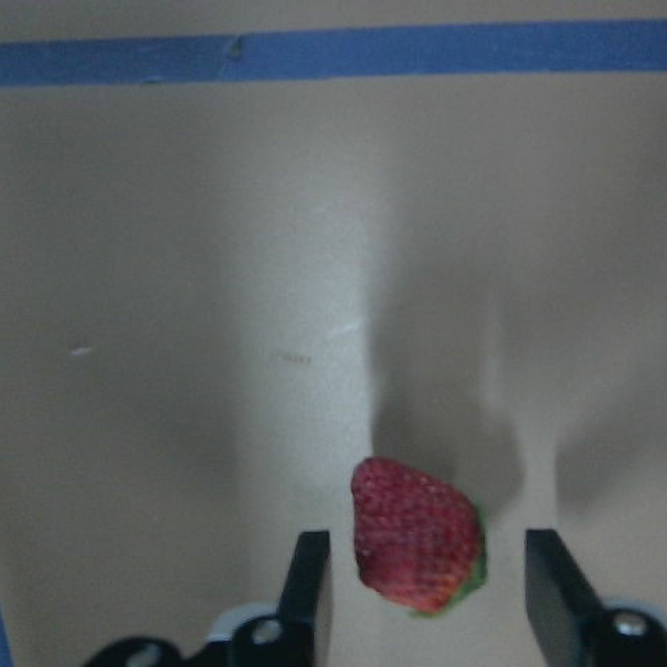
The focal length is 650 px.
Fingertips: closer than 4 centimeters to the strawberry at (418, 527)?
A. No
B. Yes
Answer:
B
